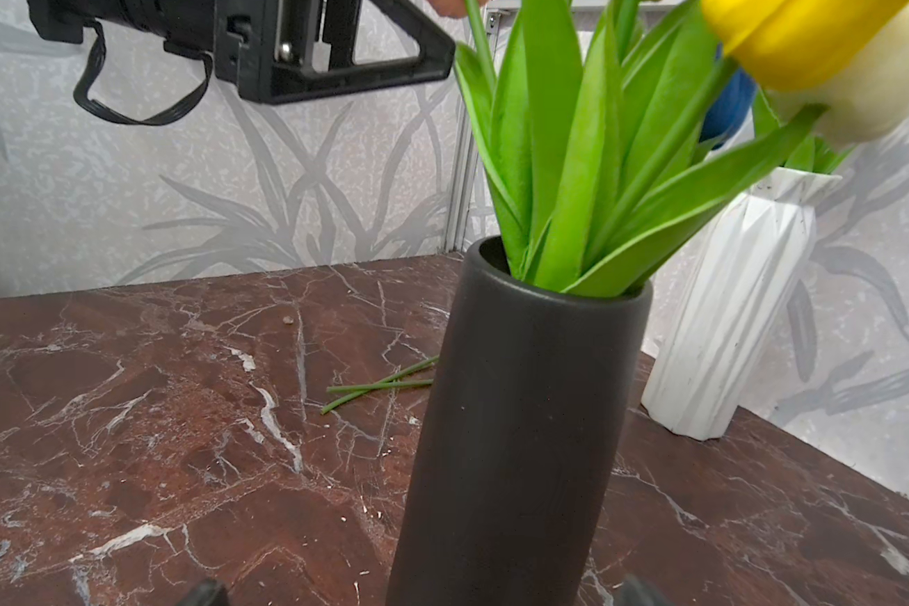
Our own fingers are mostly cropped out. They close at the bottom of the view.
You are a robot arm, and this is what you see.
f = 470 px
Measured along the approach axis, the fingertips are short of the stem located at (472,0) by 136 mm.
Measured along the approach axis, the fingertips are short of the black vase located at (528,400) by 74 mm.
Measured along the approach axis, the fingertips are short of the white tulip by 58 mm.
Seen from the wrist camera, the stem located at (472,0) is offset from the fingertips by 22 mm right.
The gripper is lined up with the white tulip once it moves 108 mm right and 86 mm up.
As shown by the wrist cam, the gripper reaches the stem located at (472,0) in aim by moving up.
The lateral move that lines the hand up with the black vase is 41 mm right.
